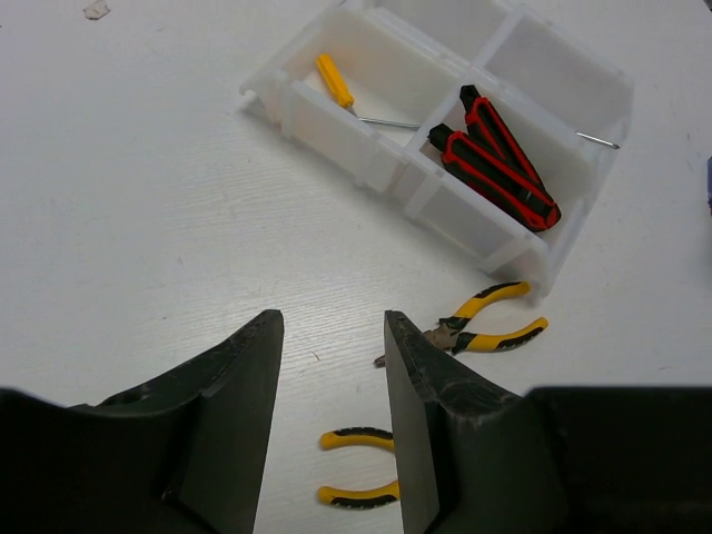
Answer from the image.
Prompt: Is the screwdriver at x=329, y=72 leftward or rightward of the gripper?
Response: Left.

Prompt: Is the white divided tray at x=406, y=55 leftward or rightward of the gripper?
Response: Right.

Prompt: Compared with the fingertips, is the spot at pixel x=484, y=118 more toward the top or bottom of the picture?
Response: Top.

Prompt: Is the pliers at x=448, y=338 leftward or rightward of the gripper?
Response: Right.

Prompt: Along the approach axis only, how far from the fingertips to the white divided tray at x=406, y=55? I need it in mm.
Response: 340 mm.

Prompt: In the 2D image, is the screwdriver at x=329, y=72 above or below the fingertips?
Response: Above.

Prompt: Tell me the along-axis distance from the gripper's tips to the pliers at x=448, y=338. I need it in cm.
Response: 11.6 cm.

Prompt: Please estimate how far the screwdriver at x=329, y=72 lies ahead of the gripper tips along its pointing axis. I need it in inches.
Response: 14.5 in.

